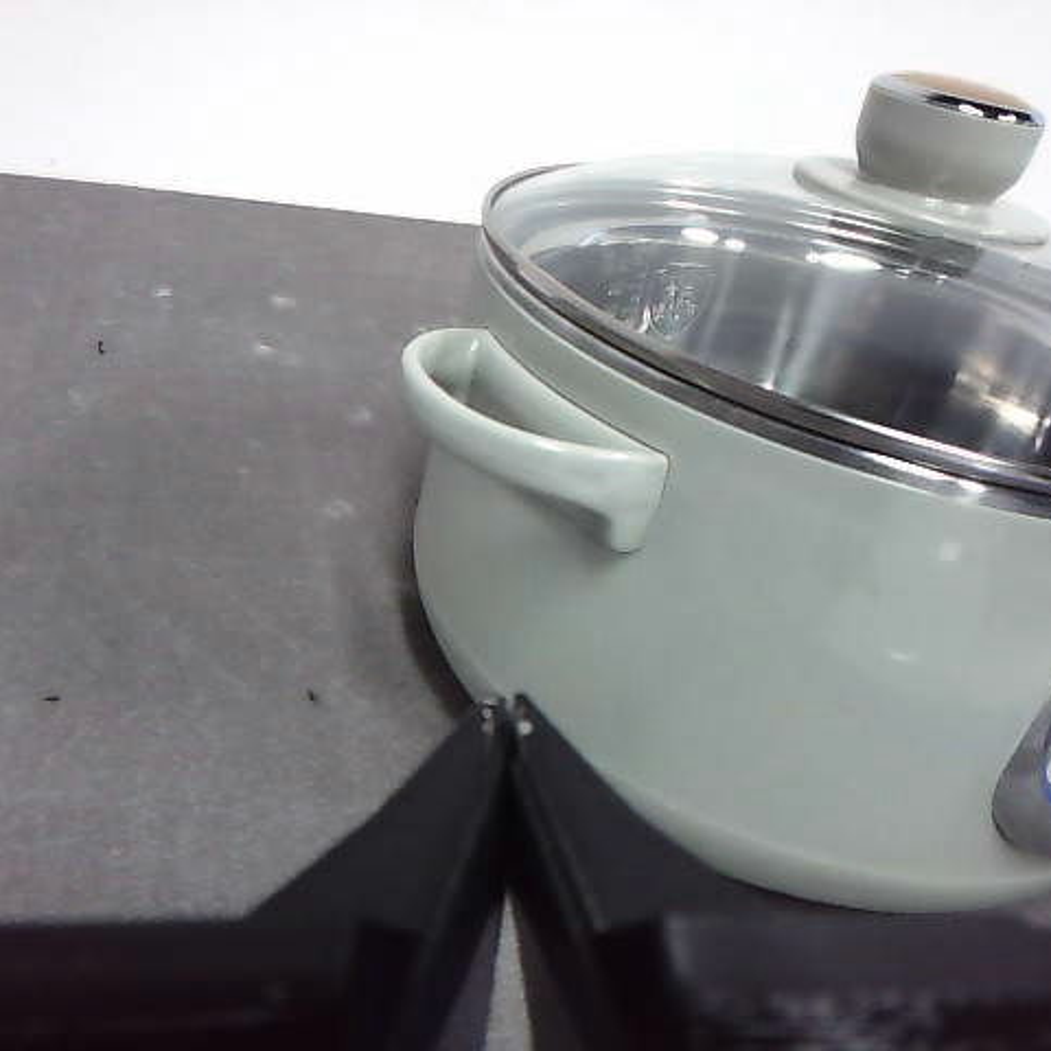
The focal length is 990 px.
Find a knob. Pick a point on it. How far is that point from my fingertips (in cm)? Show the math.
Where the fingertips would meet: at (503, 727), depth ≈ 13.3 cm
Knob: at (938, 136), depth ≈ 25.5 cm
Forward = object depth − fingertip depth = 25.5 − 13.3 = 12.2 cm
Right of the fingertips ≈ 11.1 cm
Down from the fingertips ≈ -12.6 cm
Total distance = √(forward² + right² + down²) = √(12.2² + 11.1² + (-12.6)²) = 20.8 cm
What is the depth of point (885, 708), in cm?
21.6
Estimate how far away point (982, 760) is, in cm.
22.0
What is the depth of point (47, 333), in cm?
47.7
